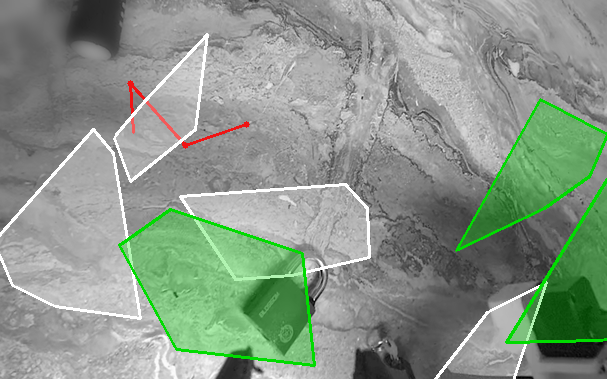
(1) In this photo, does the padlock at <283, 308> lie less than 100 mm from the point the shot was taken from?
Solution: Nope.
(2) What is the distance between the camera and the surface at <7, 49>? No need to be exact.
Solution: 200 mm.
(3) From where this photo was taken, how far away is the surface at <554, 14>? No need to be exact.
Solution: 491 mm.
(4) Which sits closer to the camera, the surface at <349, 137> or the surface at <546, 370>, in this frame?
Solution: The surface at <546, 370>.
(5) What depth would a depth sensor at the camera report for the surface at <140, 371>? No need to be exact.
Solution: 224 mm.
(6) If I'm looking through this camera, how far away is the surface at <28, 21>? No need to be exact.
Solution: 205 mm.
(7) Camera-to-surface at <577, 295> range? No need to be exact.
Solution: 200 mm.
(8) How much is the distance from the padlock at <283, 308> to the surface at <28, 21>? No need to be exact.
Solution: 214 mm.
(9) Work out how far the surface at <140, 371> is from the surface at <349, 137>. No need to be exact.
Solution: 204 mm.
